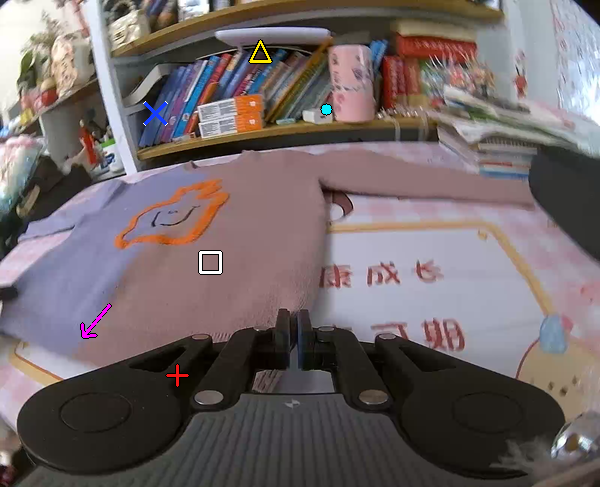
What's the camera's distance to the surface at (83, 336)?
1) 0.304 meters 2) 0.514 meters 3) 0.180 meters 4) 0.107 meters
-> 3
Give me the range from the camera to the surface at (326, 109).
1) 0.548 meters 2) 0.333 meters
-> 1
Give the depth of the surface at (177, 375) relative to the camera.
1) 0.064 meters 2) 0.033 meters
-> 1
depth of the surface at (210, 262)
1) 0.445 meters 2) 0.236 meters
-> 2
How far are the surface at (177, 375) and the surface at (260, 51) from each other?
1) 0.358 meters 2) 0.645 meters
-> 2
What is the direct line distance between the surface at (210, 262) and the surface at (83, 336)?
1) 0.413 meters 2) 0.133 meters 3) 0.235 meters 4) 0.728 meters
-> 2
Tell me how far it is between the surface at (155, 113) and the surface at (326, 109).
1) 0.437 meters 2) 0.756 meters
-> 1
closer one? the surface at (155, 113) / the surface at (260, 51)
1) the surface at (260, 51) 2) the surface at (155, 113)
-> 1
